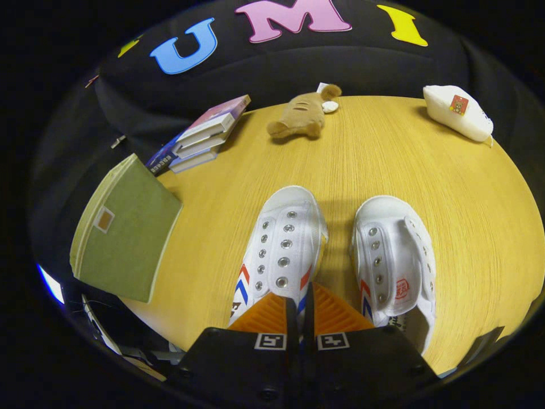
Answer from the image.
If I drew a straight line from the wooden table located at 445,187 to pixel 231,129, how long would it be (cm)? 50cm
Is the gap between the camera and pixel 367,183 smaller than 50cm? yep
Pixel 201,155: how much farther than pixel 162,238 (cm)? 12cm
Estimate the camera's range to the brown plush toy. Use cm. 34cm
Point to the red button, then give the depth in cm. red button not visible
